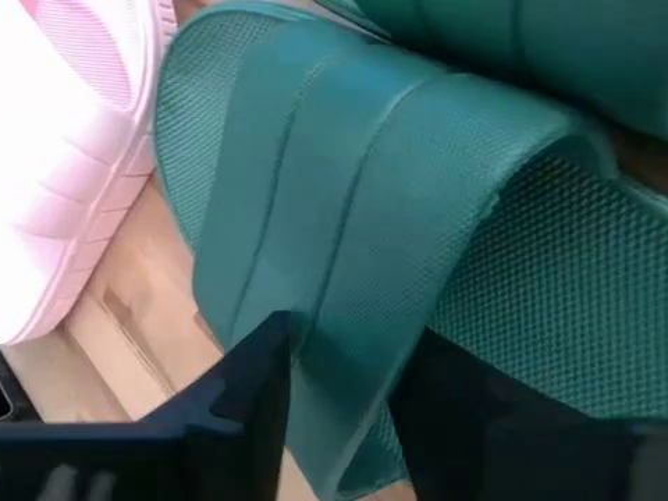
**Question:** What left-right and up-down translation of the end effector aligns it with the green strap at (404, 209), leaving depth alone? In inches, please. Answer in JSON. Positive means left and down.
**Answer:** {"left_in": -0.3, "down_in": -1.4}

